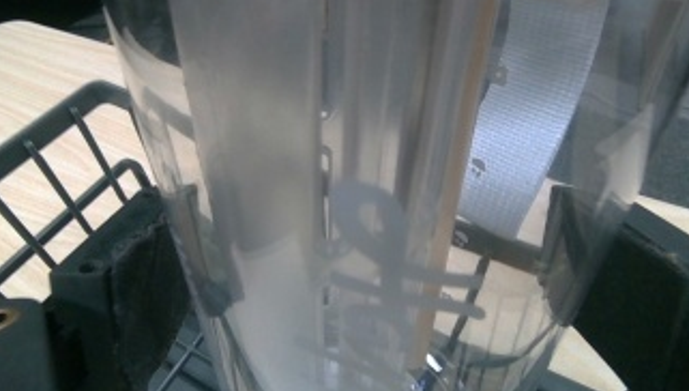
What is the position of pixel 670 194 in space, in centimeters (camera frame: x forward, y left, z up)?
(102.0, -70.1, 0.3)

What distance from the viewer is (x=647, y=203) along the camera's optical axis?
27.4 centimetres

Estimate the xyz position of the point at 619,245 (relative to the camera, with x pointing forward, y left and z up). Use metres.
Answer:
(0.078, -0.045, -0.008)

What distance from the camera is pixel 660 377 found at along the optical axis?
71mm

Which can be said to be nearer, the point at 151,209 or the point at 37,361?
the point at 37,361

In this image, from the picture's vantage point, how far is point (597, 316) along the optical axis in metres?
0.083

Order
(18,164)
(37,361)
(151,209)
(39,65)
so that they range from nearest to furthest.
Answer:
(37,361), (151,209), (18,164), (39,65)

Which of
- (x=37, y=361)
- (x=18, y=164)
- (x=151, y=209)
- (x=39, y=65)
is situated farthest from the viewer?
(x=39, y=65)

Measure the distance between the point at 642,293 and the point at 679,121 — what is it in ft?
4.457

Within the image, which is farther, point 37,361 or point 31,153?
point 31,153

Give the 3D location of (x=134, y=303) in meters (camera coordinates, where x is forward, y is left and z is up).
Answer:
(0.069, 0.031, -0.016)

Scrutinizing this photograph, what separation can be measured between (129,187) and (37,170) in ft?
0.221

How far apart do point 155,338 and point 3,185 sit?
27.4cm

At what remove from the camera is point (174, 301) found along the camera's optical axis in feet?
0.270

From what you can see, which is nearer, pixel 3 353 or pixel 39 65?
pixel 3 353

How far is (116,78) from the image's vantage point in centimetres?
35.0

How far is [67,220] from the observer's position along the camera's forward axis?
0.184 m

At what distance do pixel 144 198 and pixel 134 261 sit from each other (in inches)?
0.77

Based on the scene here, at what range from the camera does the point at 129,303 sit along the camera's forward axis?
68 mm

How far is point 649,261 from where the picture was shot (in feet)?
0.236

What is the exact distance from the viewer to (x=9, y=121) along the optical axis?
318mm

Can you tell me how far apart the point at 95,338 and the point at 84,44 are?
1.301 ft
